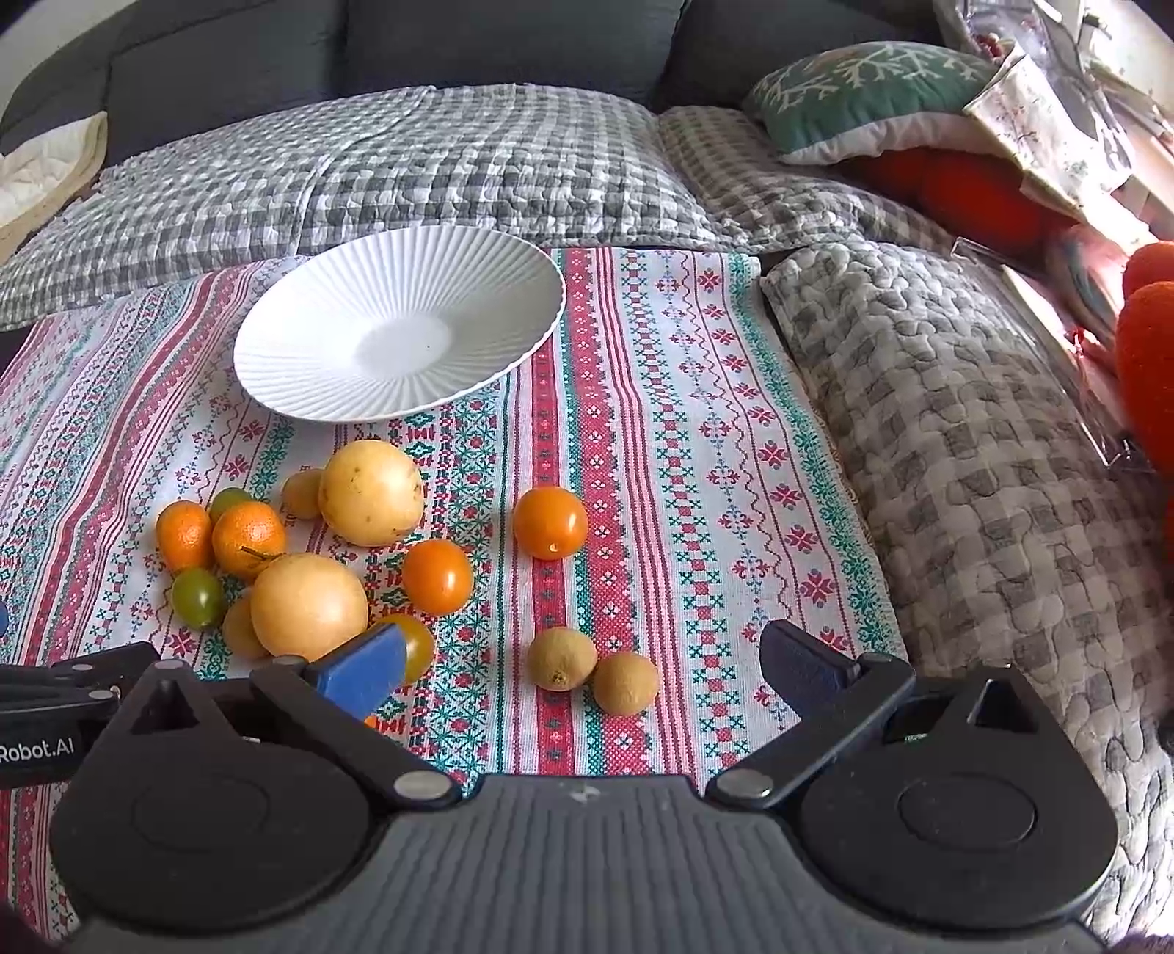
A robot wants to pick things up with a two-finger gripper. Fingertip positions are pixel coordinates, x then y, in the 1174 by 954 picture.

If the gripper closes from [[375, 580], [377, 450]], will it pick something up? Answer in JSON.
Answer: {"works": false, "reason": "blocked"}

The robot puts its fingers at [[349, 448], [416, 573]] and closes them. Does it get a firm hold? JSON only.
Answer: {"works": false, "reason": "blocked"}

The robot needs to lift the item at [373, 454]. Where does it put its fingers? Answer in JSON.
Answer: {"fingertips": [[312, 478], [456, 535]]}

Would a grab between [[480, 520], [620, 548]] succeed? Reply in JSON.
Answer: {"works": true}

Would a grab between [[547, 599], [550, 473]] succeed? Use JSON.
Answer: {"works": true}

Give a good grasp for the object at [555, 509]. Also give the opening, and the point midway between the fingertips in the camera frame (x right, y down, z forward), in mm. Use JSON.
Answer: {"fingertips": [[533, 586], [562, 483]], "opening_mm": 58, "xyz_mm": [-15, 15, 249]}

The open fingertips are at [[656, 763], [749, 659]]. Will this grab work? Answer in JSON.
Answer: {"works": false, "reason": "misses"}

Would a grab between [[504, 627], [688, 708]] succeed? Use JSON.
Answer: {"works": true}

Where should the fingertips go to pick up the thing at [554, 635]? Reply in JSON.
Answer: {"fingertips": [[511, 664], [670, 684]]}

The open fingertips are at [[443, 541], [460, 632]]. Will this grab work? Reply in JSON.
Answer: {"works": true}

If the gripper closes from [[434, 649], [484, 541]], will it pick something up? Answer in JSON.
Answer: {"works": true}

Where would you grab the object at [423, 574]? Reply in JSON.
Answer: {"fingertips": [[385, 606], [496, 568]]}

